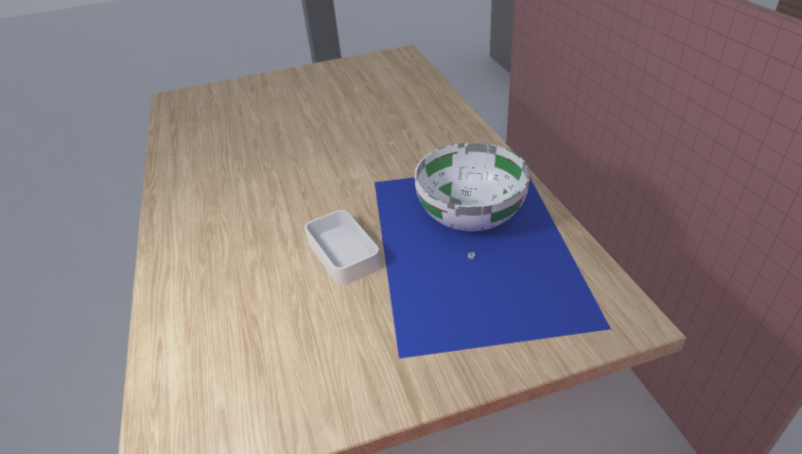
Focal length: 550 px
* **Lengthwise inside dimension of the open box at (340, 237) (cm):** 12.7 cm
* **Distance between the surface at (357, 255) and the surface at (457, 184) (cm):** 22.9 cm
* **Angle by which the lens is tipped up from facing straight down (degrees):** 51°
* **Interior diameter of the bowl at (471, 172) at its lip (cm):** 17.7 cm
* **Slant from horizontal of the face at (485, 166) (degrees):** 67°
